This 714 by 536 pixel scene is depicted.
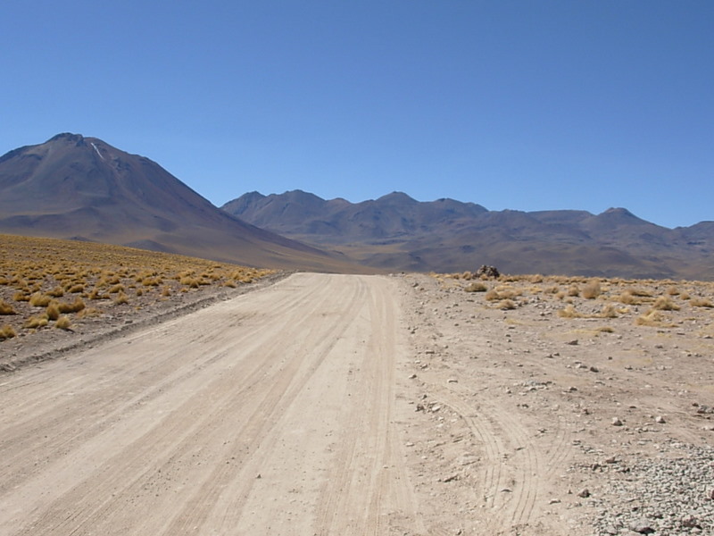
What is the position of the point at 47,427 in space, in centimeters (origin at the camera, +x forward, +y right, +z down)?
(757, -381, 196)

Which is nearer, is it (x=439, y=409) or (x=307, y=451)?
(x=307, y=451)

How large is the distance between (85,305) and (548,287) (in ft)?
67.7

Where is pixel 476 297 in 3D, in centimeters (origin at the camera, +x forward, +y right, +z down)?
(2461, 477, 120)

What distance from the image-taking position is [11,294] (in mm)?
22266

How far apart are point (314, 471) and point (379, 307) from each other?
14.9 metres

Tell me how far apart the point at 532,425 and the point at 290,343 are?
7172mm

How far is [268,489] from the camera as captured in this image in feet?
19.1

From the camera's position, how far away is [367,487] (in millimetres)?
5879

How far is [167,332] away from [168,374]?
4785 mm

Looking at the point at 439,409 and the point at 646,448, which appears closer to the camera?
the point at 646,448

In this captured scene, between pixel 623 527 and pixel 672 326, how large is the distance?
12.3 m

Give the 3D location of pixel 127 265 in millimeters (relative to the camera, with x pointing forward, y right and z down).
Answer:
(42406, -15844, -154)

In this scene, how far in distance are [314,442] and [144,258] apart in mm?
50330

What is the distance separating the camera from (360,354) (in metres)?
12.4

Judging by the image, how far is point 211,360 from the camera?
38.5ft

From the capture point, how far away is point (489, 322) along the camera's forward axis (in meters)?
17.1

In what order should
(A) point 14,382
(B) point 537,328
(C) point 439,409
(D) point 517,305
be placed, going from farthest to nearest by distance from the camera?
(D) point 517,305 → (B) point 537,328 → (A) point 14,382 → (C) point 439,409

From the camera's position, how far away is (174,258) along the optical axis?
199ft

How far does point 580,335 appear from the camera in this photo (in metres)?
14.2

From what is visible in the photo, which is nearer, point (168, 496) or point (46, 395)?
point (168, 496)

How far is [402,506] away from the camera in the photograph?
544cm

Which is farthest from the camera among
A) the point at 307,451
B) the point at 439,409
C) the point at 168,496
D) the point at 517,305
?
the point at 517,305
